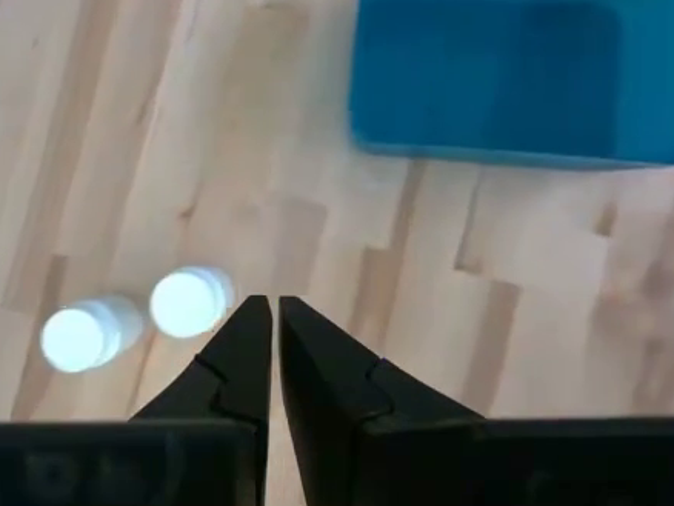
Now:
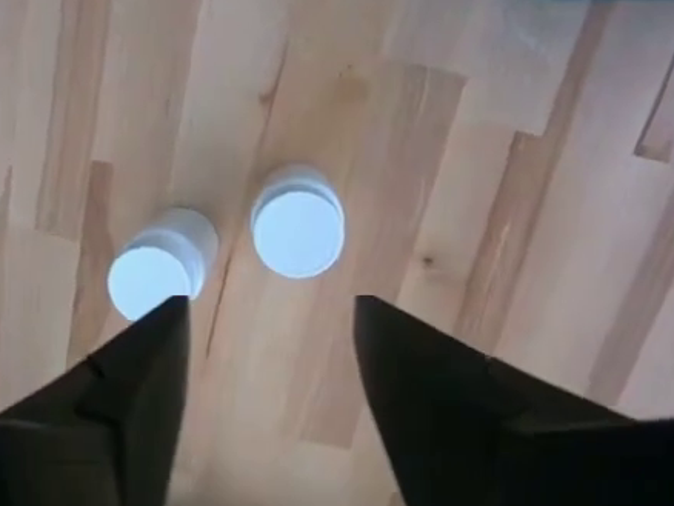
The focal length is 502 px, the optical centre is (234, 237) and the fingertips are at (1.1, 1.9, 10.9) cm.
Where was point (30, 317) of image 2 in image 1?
out of view
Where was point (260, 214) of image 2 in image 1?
[160, 288]
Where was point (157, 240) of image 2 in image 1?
[86, 307]
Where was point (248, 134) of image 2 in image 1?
[171, 240]
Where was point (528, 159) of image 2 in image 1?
[377, 267]
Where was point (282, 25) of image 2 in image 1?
[198, 166]
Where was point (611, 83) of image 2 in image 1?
[431, 217]
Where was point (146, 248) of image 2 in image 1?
[75, 310]
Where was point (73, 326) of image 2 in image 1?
[20, 387]
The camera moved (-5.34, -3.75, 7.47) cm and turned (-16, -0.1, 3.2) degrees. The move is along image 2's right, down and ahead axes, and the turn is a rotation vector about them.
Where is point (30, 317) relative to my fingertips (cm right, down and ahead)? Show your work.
Same point in image 1: out of view, so can't triangulate
Estimated depth ≈ 30.1 cm
Right of the camera = (x - centre x) × depth / focal length = (30 - 234) × 30.1 / 502 = -12.2 cm
Down from the camera = (y - centre y) × depth / focal length = (317 - 237) × 30.1 / 502 = 4.8 cm
From the fingertips = (right, down, depth) - fingertips = (-12.2, 4.8, 30.1) - (1.1, 1.9, 10.9) = (-13.3, 2.9, 19.2) cm
Would the fingertips close on that exact spot? no
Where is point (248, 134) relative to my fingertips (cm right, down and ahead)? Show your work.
Same point in image 1: (171, 240)
Lens distortion: small
Corrected for the turn = (171, 240) rotated by (16, 0.1, -3.2) degrees = (166, 100)
Parallax in x = 166 - 248 = -82 px
Pixels from centre = 166 - 234 = -68 px
Depth = (focal length × move right - pixels from centre × move ahead) / parallax = (502 × (-5.34) - (-68) × 7.47) / (-82) = (-2680.68 - (-507.96)) / (-82) = -2172.72 / (-82) = 26.5 cm
Right of the camera = (x - centre x) × depth / focal length = (248 - 234) × 26.5 / 502 = 0.7 cm
Down from the camera = (y - centre y) × depth / focal length = (134 - 237) × 26.5 / 502 = -5.4 cm
From the fingertips = (right, down, depth) - fingertips = (0.7, -5.4, 26.5) - (1.1, 1.9, 10.9) = (-0.4, -7.3, 15.6) cm
Would the fingertips close on that exact spot? no
